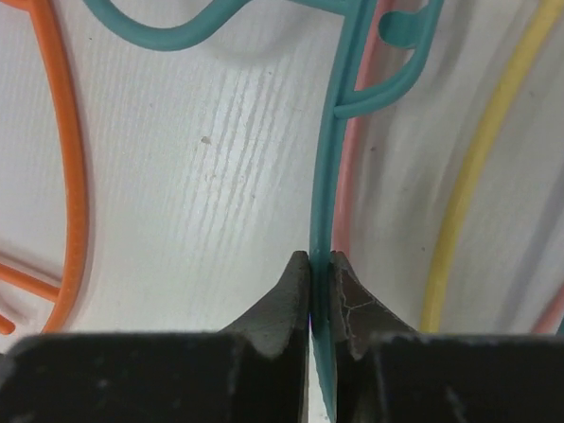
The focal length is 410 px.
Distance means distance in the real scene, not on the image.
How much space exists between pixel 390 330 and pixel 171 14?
15.0cm

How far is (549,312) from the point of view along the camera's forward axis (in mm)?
156

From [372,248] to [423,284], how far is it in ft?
0.09

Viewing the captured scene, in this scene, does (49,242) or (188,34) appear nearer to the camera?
(188,34)

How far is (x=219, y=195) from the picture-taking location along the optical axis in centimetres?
18.1

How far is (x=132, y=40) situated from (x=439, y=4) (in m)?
0.12

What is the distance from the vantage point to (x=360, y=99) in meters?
0.14

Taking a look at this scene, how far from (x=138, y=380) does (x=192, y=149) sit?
0.502 ft

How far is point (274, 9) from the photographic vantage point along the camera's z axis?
0.16 meters

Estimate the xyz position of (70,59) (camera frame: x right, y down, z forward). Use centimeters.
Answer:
(-8.9, -6.4, 18.2)

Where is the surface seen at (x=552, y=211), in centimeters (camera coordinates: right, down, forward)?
(10.4, 0.0, 14.7)

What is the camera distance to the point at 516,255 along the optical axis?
15.4 cm

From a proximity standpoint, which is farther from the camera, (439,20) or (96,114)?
(96,114)

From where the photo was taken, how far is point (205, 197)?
0.18m

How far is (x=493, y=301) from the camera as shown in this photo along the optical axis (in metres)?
0.16

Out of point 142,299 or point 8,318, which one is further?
point 8,318

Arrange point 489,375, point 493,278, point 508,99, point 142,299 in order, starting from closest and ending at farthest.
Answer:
point 489,375 < point 508,99 < point 493,278 < point 142,299

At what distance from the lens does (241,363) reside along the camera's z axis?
3.4 centimetres

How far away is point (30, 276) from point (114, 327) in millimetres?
47

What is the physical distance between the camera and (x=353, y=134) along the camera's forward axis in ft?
0.52

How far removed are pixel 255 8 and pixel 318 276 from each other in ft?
0.35

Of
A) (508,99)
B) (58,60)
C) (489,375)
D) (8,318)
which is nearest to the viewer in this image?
(489,375)

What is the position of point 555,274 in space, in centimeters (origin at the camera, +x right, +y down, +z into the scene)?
(10.9, 2.5, 15.2)
